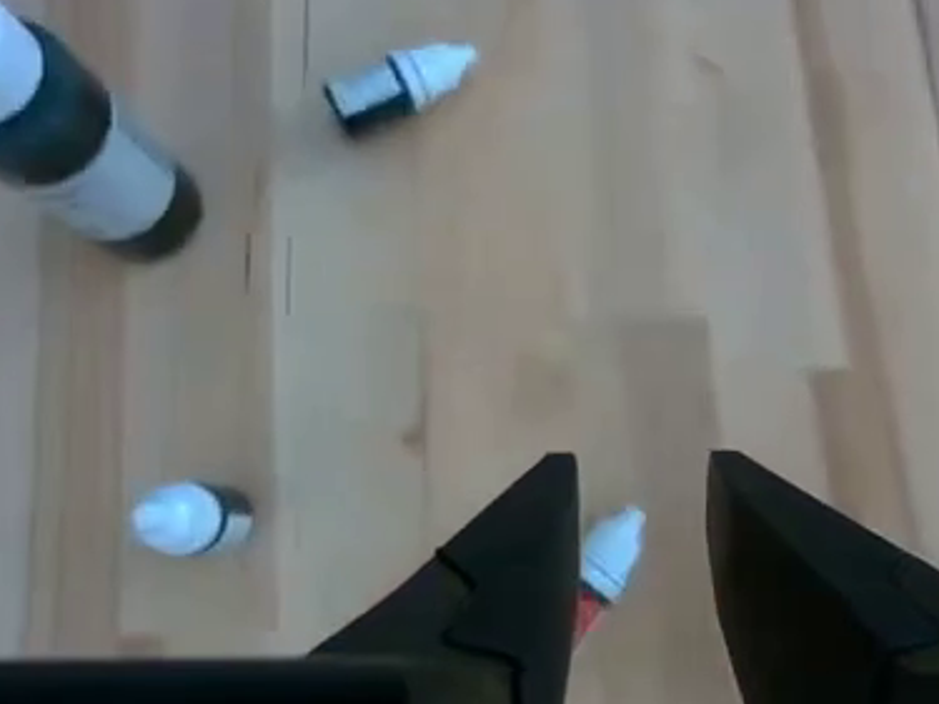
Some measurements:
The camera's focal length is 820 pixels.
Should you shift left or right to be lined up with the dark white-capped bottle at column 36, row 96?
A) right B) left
B)

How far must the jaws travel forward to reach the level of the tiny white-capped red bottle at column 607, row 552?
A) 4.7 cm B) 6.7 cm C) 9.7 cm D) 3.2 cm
C)

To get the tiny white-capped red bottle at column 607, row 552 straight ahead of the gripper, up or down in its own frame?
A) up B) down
B)

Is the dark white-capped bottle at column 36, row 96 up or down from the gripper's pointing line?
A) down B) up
B)

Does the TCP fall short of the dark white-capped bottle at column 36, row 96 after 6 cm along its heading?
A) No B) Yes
B)

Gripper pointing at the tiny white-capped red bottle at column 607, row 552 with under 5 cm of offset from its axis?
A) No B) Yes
A)

